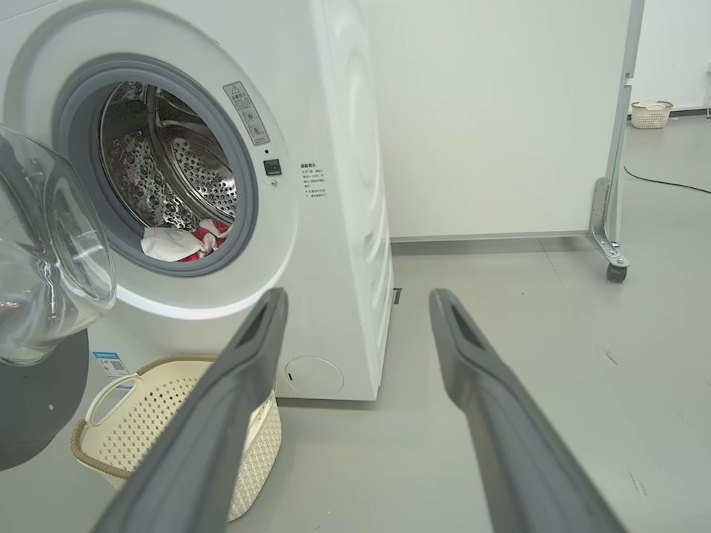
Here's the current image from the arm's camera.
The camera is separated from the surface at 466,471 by 53.1 centimetres.
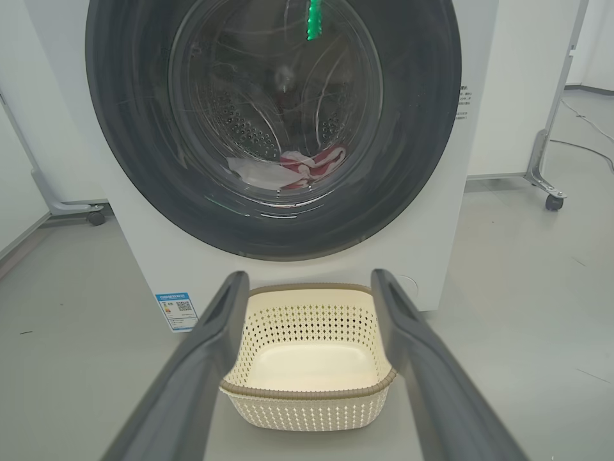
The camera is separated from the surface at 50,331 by 70.4 centimetres.
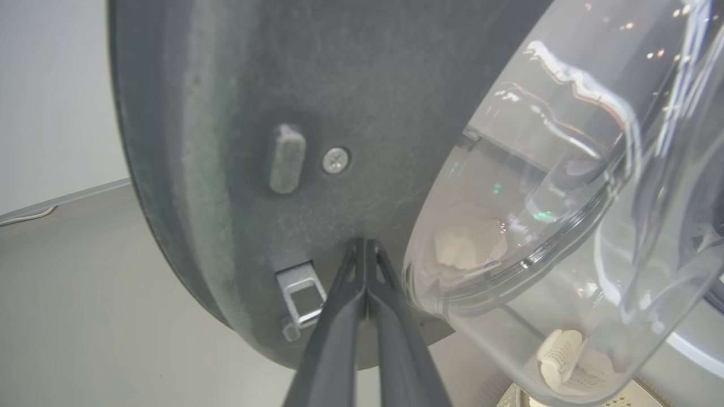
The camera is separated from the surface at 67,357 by 41.9 centimetres.
